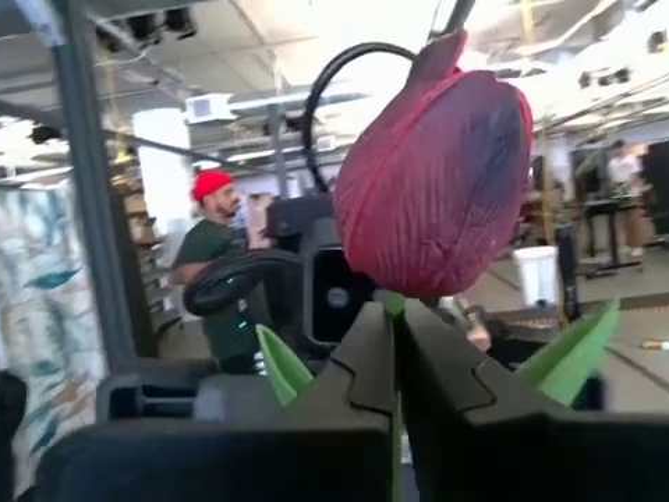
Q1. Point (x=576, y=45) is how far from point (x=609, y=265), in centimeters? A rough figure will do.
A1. 245 cm.

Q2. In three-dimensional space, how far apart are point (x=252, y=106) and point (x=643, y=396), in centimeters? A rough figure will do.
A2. 424 cm.

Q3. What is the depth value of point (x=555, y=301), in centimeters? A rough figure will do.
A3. 430 cm.

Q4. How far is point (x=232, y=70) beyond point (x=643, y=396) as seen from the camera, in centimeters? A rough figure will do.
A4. 163 cm.

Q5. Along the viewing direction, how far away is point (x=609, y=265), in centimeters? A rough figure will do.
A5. 518 cm.

